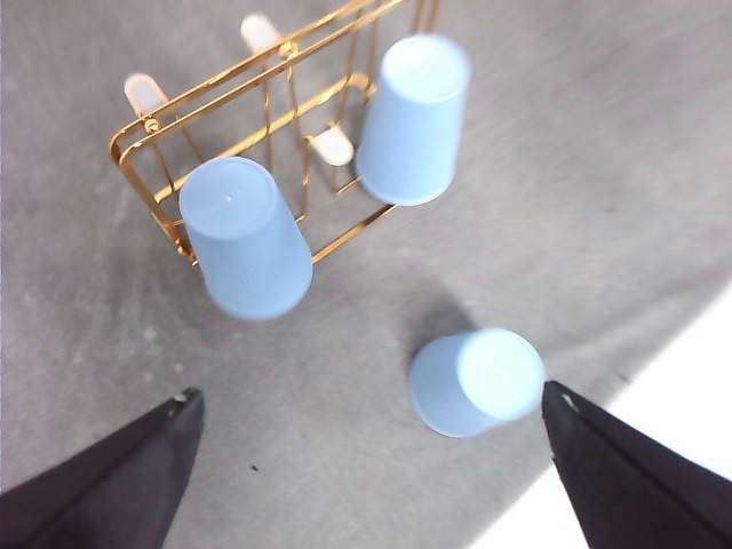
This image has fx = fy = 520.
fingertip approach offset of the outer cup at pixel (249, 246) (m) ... 0.190
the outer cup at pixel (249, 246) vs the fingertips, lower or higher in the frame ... higher
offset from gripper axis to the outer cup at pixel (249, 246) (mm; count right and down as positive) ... [-75, 21]
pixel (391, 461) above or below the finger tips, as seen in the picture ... below
